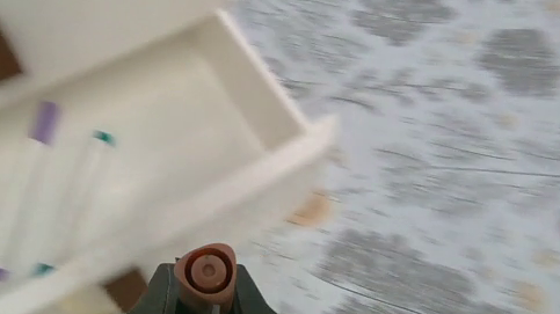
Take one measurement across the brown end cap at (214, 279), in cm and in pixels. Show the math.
True size ≈ 1.4 cm
Edge pixels: (177, 279), (235, 279)
Apparent size = 235 - 177 = 58 px
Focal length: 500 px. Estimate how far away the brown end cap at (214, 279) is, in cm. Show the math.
Depth = focal length * true size / apparent size = 500 * 1.4 / 58 = 12.1 cm
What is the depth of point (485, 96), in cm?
34.3
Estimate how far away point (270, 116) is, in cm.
28.8
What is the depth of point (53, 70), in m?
0.258
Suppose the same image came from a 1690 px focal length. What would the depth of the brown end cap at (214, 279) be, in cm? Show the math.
Depth = focal length * true size / apparent size = 1690 * 1.4 / 58 = 40.8 cm
